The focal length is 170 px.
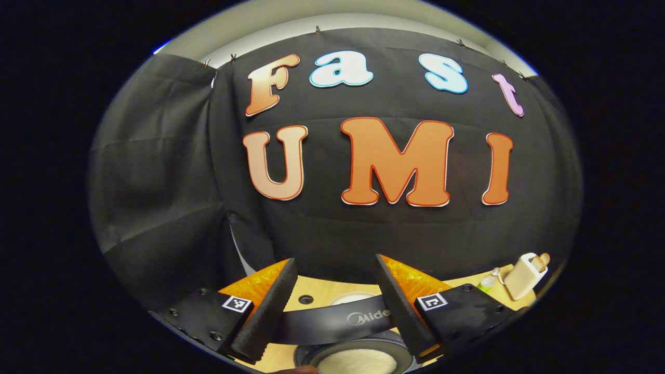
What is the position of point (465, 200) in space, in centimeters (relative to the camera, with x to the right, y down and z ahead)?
(45.6, 4.0, 42.0)

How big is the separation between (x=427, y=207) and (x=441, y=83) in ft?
1.595

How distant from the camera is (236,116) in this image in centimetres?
63.5

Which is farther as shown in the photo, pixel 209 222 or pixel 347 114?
pixel 209 222

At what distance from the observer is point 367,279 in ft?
1.915

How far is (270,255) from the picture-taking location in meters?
0.845

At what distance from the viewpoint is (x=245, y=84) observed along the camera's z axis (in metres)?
0.560

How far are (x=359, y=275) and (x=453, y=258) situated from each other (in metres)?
0.397

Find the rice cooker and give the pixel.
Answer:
[358,353]

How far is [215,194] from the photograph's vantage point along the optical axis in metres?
0.694

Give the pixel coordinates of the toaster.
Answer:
(526, 275)

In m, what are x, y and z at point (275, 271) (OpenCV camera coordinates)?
(-0.044, 0.074, 0.114)

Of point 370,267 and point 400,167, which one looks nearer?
point 400,167

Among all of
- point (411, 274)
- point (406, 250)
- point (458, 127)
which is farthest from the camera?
point (406, 250)

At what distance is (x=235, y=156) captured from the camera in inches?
27.25

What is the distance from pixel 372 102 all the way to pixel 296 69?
1.165ft

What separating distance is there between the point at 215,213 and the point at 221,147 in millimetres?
377

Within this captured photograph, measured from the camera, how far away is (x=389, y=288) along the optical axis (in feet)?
0.312

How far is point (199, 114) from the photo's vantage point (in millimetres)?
576
